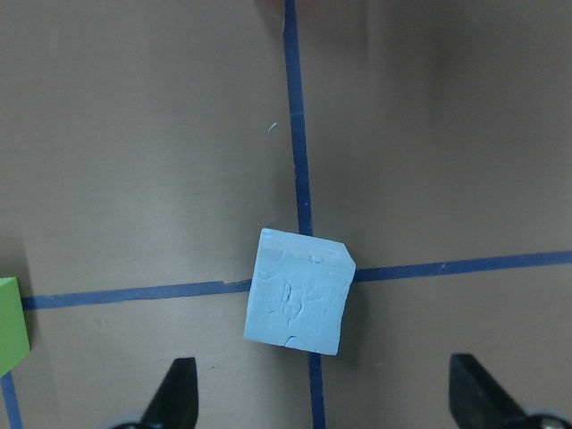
hand lateral shift for the top block located at (302, 276):
left 0.5 centimeters
fingers-to-top block located at (302, 276) vertical offset, gripper frame:
up 1.1 centimeters
